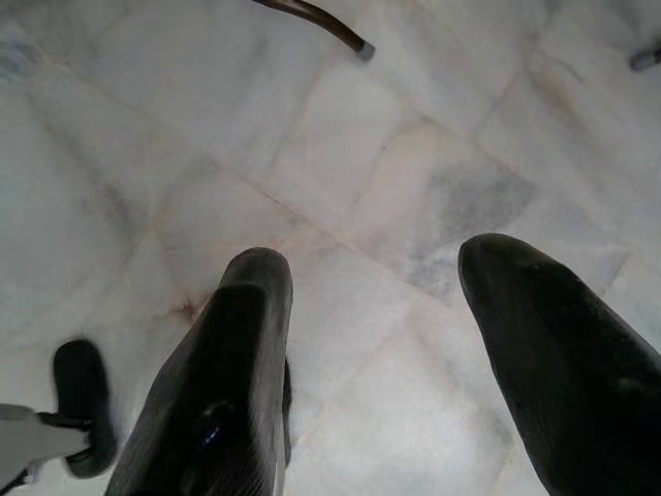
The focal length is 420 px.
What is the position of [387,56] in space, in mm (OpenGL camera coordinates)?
(96, 322, -698)

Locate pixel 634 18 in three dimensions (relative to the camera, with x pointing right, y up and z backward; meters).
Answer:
(0.582, 0.442, -0.796)

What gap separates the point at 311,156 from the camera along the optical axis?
67.9 centimetres

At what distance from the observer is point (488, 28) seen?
0.725 metres

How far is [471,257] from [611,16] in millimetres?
963

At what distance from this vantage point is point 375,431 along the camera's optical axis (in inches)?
25.55

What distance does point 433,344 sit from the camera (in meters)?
0.663

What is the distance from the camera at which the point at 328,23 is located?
2.020ft

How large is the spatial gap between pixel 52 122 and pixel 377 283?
0.585m

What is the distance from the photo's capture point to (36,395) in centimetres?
63.1

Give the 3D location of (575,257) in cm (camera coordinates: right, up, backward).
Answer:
(40.5, -1.6, -68.7)

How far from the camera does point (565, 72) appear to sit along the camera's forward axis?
73.7 cm

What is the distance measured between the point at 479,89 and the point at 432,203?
21.7cm

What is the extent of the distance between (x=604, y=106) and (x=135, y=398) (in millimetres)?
927

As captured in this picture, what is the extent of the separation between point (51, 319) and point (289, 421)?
400mm

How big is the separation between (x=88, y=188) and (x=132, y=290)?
179mm

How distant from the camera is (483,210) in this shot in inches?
26.96

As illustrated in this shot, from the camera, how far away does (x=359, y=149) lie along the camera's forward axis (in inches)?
26.88
